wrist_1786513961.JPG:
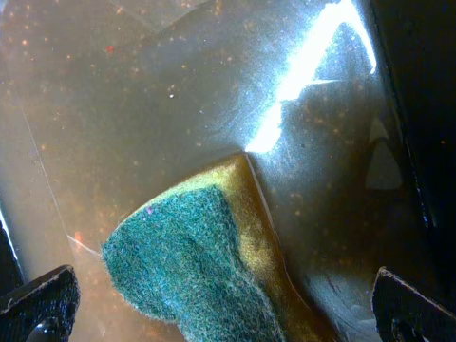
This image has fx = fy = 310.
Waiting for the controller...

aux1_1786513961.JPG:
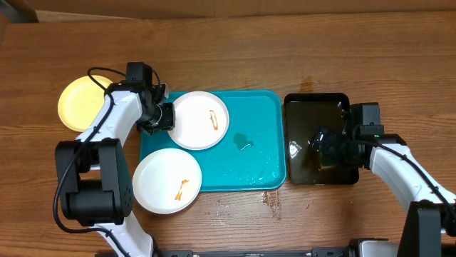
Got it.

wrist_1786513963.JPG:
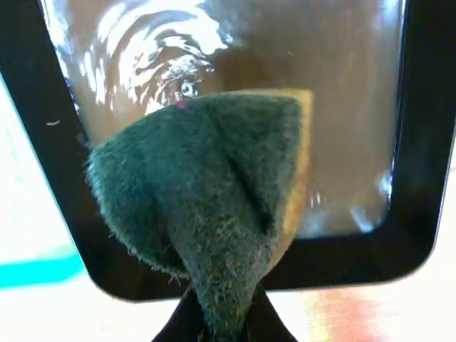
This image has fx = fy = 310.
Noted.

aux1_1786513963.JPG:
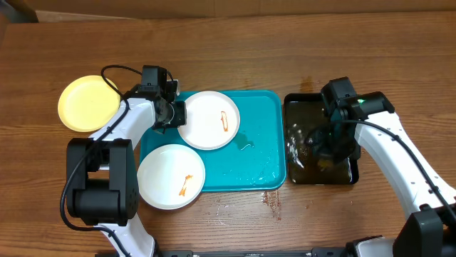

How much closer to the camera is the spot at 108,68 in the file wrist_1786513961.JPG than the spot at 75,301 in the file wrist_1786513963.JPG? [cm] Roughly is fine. 12 cm.
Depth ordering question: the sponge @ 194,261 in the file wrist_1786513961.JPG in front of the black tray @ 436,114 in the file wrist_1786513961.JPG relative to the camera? No.
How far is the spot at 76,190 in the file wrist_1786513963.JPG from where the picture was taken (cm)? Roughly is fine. 16 cm.
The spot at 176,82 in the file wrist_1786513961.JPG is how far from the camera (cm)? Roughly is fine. 11 cm.
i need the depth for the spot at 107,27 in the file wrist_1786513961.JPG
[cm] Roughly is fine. 12 cm.
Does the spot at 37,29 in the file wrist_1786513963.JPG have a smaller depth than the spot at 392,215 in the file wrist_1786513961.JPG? No.
